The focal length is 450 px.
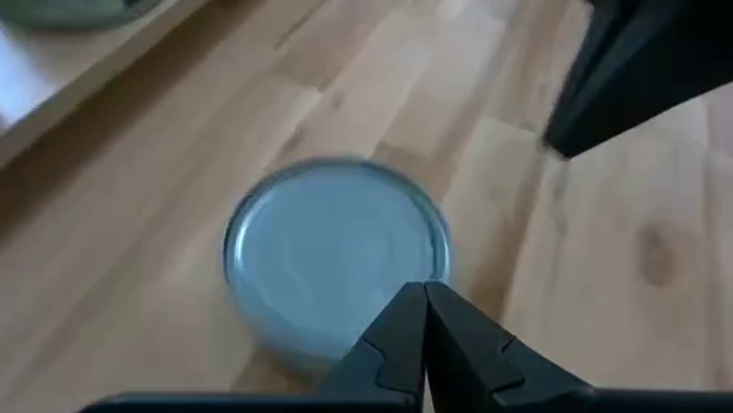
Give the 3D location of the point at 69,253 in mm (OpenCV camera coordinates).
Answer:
(-126, 20, 195)

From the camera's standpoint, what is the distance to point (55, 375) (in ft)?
0.541

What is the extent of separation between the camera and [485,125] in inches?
10.28

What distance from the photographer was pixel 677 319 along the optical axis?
0.636ft

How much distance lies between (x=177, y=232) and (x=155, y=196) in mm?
24

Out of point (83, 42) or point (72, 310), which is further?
point (83, 42)

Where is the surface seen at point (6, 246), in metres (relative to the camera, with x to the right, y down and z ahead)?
(-0.153, 0.017, 0.194)

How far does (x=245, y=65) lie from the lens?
276 mm

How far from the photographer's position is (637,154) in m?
0.256

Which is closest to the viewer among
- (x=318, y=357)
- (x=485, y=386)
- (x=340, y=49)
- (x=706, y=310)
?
(x=485, y=386)

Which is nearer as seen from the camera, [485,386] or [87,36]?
[485,386]

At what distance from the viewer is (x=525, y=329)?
187 millimetres

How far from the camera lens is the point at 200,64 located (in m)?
0.273

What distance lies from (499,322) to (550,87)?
171 millimetres

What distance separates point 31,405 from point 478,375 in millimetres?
171

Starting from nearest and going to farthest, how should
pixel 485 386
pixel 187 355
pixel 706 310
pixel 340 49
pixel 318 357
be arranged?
pixel 485 386 → pixel 318 357 → pixel 187 355 → pixel 706 310 → pixel 340 49

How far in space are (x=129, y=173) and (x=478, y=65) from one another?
216 mm

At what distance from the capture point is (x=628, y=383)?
175 mm

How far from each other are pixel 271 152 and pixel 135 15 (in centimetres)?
8.7

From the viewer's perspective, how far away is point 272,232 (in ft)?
0.509

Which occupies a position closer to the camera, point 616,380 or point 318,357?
point 318,357

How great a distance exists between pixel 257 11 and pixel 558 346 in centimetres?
27.6

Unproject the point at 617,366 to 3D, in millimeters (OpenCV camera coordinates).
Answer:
(106, 67, 179)
